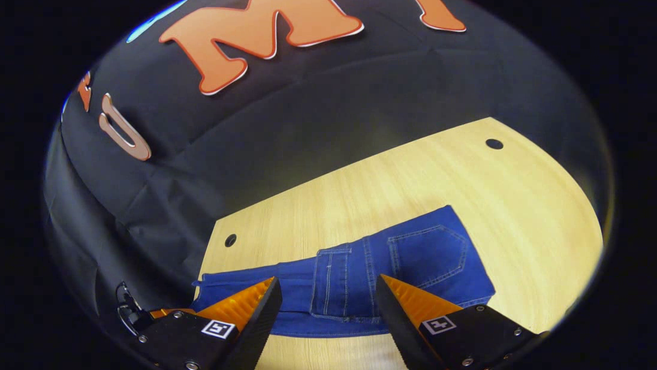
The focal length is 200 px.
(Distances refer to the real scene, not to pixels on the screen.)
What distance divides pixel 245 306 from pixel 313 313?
0.599 feet

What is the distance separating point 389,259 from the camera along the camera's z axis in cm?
25.3

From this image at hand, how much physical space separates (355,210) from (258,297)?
1.087 ft

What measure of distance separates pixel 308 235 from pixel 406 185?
256mm

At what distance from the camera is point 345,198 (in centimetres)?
45.6

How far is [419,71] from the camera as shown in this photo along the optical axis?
0.324m

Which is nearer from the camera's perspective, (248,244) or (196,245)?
(248,244)

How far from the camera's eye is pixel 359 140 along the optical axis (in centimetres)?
47.1

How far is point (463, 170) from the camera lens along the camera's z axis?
35.5cm

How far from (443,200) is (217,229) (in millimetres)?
715

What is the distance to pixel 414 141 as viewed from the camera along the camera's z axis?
503 millimetres

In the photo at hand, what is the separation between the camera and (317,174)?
1.798 feet

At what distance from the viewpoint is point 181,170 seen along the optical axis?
0.441 m

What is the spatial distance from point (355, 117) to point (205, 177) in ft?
1.479

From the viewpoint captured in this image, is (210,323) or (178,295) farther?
(178,295)

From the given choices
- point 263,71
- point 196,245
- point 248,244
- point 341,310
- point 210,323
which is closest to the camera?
point 210,323

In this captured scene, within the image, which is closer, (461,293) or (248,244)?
(461,293)

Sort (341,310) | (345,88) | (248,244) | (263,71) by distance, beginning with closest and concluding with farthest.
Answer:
(341,310)
(263,71)
(345,88)
(248,244)

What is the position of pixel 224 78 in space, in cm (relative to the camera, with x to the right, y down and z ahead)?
(-20.3, -24.9, 28.4)

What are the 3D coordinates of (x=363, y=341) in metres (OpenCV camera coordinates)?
(0.055, 0.255, 0.184)

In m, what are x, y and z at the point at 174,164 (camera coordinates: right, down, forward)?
(-0.443, -0.081, 0.417)

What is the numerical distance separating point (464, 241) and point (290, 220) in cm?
40.0

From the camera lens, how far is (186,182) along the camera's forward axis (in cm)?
47.9
